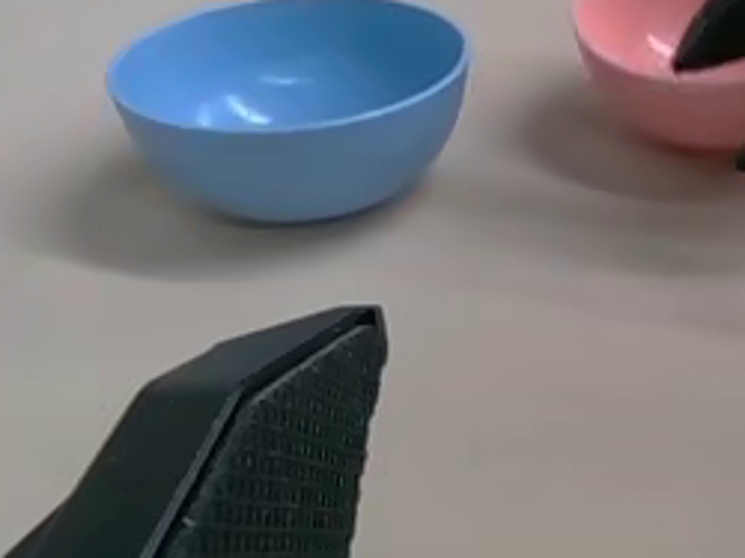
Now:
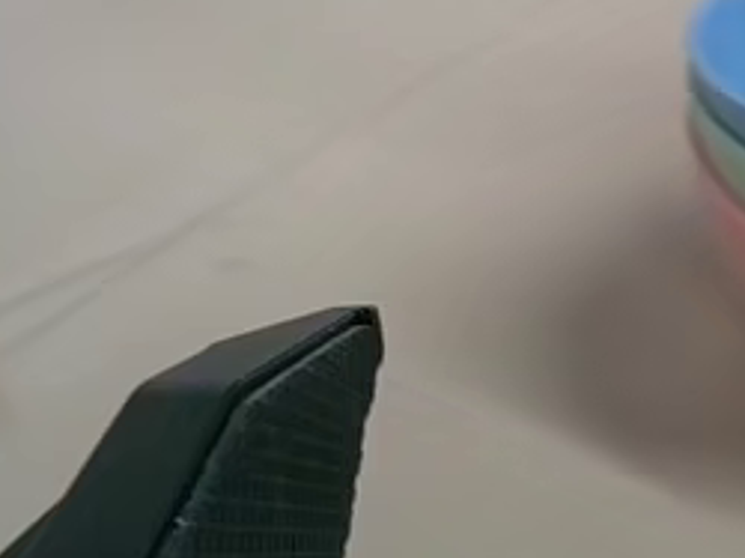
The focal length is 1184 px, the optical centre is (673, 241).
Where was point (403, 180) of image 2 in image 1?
out of view
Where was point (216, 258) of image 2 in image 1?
out of view
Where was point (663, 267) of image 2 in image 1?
hidden
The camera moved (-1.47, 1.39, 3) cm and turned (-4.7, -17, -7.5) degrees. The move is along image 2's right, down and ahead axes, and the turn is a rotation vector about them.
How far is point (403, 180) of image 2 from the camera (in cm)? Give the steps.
Match in image 1: out of view, so can't triangulate
Depth by eye: about 37.8 cm
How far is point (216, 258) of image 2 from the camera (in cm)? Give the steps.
Match in image 1: out of view, so can't triangulate
Depth by eye: about 35.0 cm
